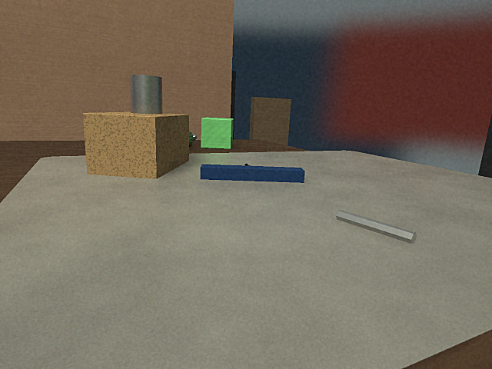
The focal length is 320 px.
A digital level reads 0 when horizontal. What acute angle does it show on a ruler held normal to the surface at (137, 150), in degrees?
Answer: 0
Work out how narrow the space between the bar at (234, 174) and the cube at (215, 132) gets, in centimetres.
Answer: 19.4
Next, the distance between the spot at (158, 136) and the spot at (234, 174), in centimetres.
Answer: 7.4
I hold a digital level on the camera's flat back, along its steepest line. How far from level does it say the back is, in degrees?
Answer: 76
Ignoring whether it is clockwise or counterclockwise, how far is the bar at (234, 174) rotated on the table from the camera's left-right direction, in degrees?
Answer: 3
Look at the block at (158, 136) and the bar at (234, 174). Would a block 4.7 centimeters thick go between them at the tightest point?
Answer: No.
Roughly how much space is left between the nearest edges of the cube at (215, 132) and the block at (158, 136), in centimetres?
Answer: 11.8
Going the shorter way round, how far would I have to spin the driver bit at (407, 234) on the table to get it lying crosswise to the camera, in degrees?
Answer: 48
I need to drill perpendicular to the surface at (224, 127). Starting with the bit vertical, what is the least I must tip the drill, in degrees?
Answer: 90
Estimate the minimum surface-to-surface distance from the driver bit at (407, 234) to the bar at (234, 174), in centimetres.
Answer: 9.3
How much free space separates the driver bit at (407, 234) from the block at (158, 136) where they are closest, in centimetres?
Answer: 15.9
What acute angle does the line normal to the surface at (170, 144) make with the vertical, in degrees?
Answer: 90
